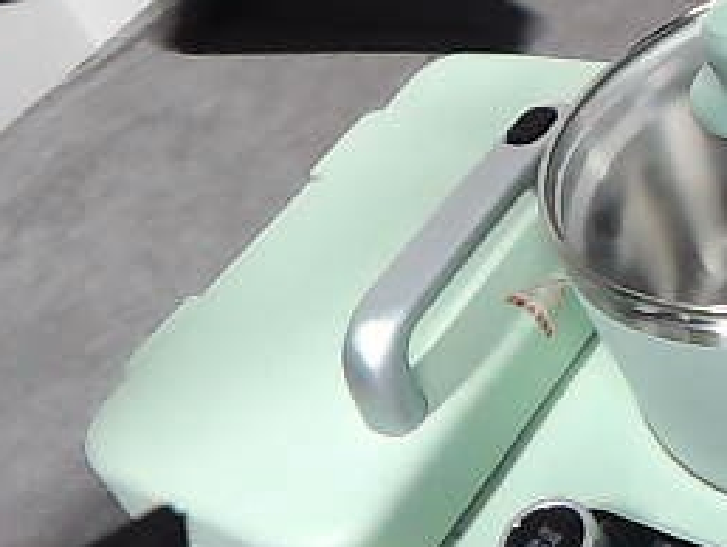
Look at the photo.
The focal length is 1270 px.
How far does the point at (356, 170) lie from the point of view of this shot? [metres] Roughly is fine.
0.57m or so.
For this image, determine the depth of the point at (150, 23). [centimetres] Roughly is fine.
Close to 102cm.
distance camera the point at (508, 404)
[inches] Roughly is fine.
I'd estimate 18in.
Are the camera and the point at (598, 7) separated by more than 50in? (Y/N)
N
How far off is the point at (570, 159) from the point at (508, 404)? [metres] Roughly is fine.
The distance is about 0.09m.
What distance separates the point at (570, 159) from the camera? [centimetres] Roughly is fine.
Around 41cm.
